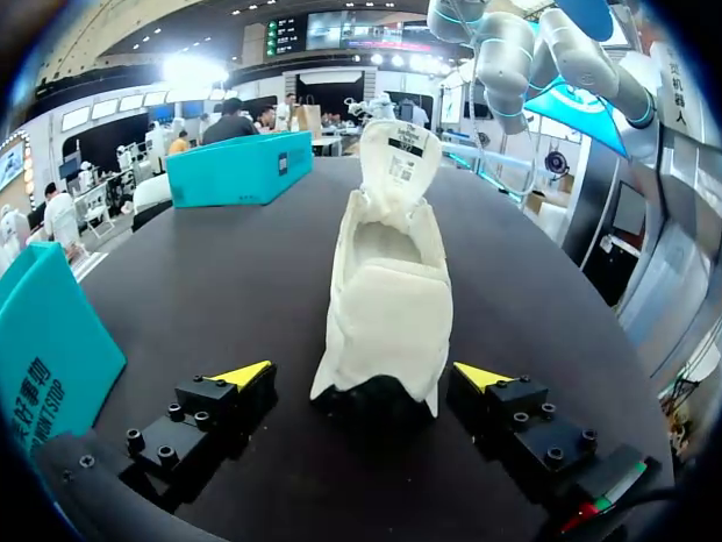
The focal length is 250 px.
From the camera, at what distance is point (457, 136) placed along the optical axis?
4337mm

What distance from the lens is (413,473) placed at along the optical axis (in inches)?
4.61

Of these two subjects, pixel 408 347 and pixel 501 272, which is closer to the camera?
pixel 408 347

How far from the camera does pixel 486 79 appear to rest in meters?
0.292

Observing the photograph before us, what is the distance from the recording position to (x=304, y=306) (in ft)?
0.807

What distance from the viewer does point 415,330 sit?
106 millimetres

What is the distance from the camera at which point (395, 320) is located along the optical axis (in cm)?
10.6

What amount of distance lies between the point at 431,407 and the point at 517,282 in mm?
243

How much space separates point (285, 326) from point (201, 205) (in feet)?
1.542

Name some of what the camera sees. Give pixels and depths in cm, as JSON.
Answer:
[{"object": "shoe", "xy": [381, 290], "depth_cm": 10.5}]

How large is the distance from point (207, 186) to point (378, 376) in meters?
0.563

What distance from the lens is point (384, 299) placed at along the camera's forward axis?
10.6cm

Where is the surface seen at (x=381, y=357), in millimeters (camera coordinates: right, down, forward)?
(10, 41, 110)

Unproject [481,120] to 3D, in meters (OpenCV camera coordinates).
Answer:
(2.694, -3.380, 4.264)

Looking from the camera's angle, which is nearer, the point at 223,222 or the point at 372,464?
the point at 372,464

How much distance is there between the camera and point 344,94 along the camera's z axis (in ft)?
17.413

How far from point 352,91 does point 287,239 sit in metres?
6.781

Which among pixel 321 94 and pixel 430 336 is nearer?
pixel 430 336
